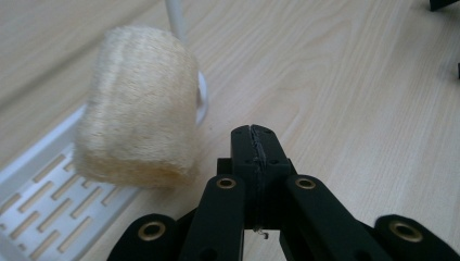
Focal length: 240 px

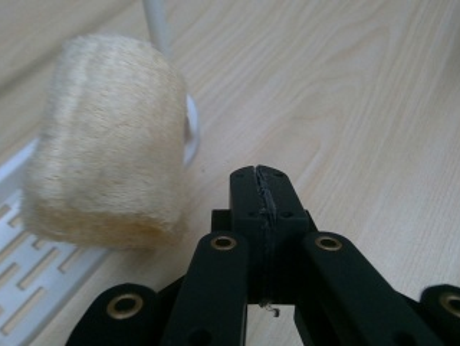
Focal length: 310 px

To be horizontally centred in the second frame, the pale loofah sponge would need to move right.
